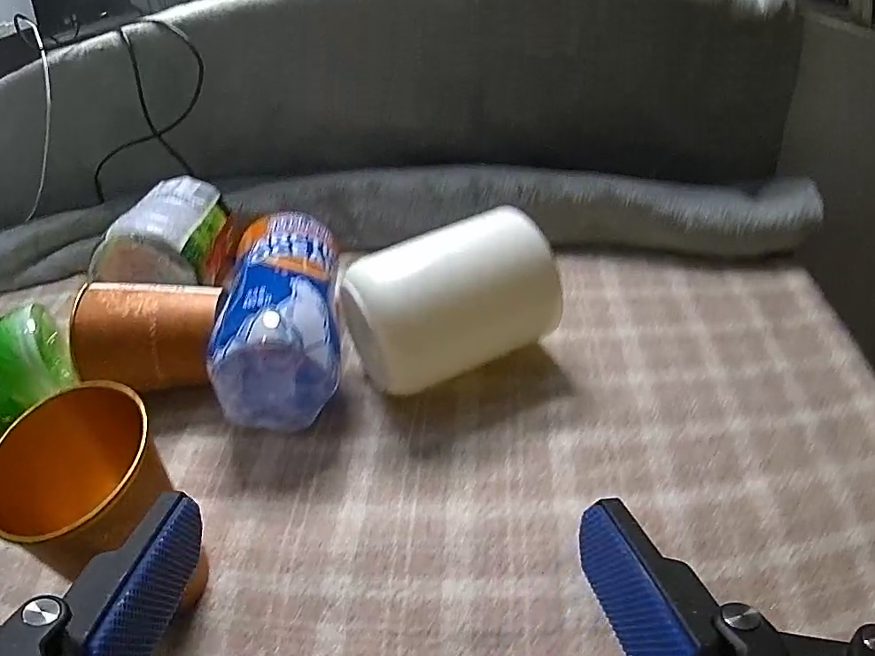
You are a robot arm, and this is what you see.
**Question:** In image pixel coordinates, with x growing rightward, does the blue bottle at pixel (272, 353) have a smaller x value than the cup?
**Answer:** No.

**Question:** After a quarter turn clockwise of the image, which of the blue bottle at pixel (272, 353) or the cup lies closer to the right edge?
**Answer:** The blue bottle.

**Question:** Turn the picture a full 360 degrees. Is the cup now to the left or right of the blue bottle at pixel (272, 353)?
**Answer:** Left.

